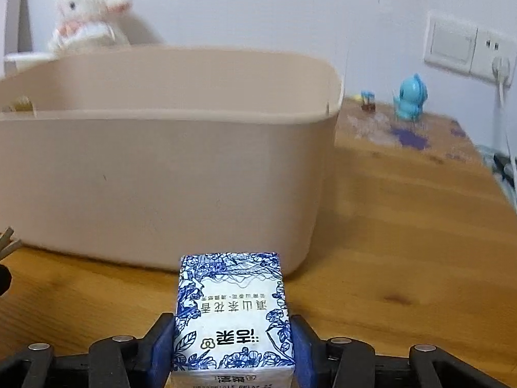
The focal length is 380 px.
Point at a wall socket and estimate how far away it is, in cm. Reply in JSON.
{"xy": [496, 51], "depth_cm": 48.4}
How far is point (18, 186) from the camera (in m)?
0.226
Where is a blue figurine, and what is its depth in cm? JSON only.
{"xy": [410, 98], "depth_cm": 52.0}
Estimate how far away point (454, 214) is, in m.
0.334
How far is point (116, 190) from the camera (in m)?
0.212
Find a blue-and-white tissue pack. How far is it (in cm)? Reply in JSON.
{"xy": [233, 317], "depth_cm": 13.5}
